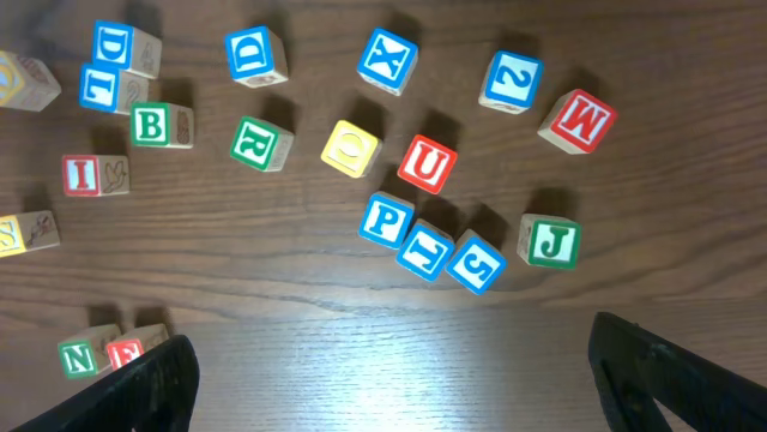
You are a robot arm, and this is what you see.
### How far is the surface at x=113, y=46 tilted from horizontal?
roughly 1 degree

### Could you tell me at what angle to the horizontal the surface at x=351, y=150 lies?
roughly 2 degrees

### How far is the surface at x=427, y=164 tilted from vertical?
roughly 89 degrees

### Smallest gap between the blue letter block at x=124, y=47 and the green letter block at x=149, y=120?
roughly 22 millimetres

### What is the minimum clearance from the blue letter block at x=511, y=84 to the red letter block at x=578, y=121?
roughly 13 millimetres

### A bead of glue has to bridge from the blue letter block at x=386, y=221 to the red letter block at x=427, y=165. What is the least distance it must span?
roughly 13 millimetres

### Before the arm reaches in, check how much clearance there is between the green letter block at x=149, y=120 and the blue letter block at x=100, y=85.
roughly 11 millimetres

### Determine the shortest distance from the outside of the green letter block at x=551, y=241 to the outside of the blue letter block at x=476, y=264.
roughly 11 millimetres

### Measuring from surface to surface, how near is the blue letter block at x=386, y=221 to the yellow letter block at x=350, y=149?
roughly 14 millimetres

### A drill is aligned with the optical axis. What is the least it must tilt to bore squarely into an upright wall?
roughly 80 degrees

